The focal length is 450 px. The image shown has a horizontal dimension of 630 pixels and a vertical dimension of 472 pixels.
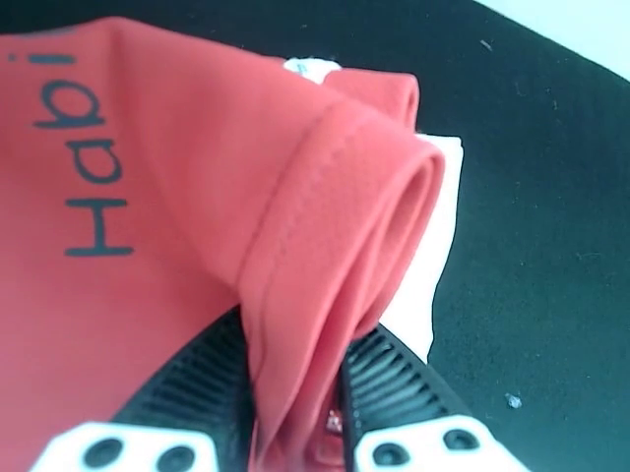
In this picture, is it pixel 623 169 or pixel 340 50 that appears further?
pixel 623 169

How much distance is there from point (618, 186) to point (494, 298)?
14.1 centimetres

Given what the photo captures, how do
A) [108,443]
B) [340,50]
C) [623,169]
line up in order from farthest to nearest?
[623,169] → [340,50] → [108,443]

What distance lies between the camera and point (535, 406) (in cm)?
24.4

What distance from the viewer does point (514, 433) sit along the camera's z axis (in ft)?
0.773

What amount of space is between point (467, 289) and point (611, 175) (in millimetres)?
153

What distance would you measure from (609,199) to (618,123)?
60 mm

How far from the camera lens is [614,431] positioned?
265mm

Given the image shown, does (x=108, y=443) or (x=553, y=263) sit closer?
(x=108, y=443)

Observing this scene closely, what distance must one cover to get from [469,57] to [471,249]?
11.4 cm

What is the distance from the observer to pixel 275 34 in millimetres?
215

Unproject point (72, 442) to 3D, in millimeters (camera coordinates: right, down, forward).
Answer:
(-39, 35, 73)

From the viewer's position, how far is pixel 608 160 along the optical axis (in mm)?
304

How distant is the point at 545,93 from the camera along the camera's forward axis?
0.289 meters

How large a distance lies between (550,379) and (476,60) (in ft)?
0.619

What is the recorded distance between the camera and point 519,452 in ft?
0.770

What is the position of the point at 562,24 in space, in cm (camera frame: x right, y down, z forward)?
(16.5, -13.4, 29.1)

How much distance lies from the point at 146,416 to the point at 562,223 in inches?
10.63

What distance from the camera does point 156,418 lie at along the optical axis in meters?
0.083

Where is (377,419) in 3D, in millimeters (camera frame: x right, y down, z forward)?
(13, 36, 84)

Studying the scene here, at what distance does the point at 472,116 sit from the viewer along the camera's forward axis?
25.9 centimetres

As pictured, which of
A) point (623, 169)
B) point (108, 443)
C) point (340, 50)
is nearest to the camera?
point (108, 443)
